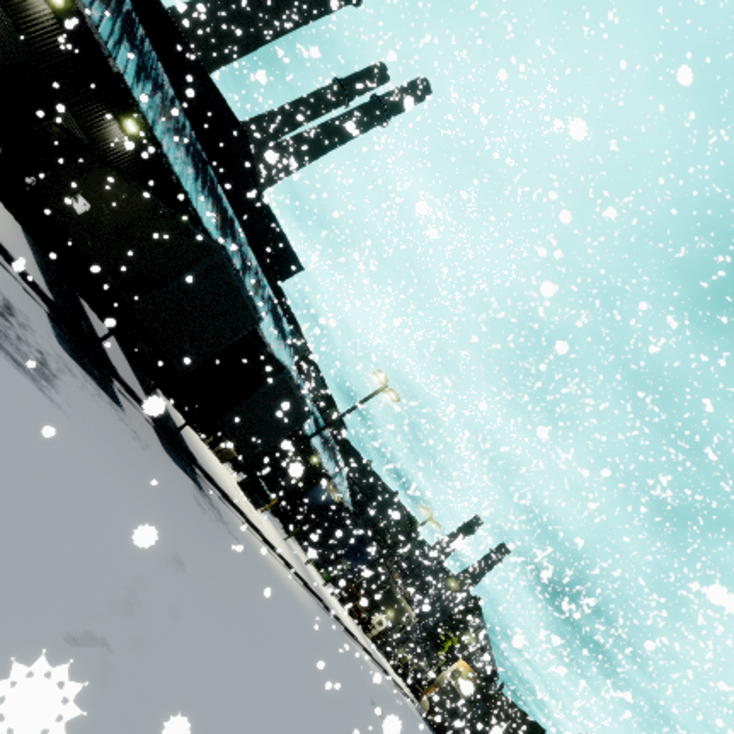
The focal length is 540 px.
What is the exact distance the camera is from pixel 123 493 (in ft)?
34.2

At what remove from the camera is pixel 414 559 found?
210 ft

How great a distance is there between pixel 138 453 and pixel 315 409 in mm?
38053

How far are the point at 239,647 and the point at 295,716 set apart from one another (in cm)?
200

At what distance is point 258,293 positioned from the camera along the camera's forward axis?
1219 inches

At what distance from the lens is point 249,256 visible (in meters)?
32.0

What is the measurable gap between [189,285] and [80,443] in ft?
19.7

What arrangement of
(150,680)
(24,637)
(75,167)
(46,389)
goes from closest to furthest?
(24,637), (150,680), (46,389), (75,167)

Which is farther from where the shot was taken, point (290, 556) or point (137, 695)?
point (290, 556)

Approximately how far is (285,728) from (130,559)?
14.6ft

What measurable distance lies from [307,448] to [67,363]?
41.7 m

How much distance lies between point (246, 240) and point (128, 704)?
1148 inches

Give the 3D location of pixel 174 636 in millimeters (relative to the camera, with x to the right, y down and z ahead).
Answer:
(-2758, 3915, 7932)

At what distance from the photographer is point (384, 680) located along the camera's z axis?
1520 inches

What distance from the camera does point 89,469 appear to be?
9.55 metres

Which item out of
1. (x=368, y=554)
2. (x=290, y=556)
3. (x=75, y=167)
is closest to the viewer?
(x=75, y=167)

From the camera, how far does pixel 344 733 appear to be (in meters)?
14.2

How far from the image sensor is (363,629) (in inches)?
1997

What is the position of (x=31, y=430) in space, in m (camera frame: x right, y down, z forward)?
(-4.83, 0.95, 8.36)

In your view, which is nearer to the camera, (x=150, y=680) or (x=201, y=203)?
(x=150, y=680)

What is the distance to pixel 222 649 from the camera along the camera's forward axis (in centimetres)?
949

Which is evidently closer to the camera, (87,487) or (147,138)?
(87,487)

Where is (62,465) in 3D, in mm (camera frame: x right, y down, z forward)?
(-4495, 1506, 8492)
